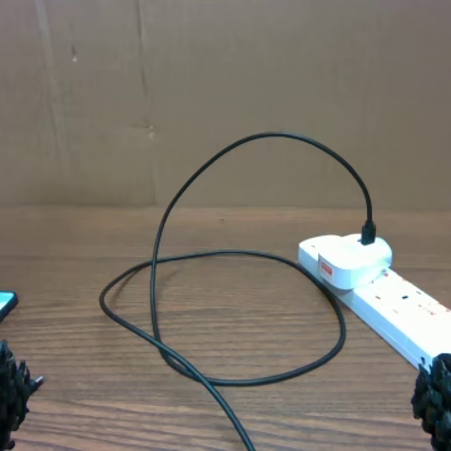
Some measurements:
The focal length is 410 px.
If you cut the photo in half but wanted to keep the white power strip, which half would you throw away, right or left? Left
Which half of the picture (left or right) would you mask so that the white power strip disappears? Right
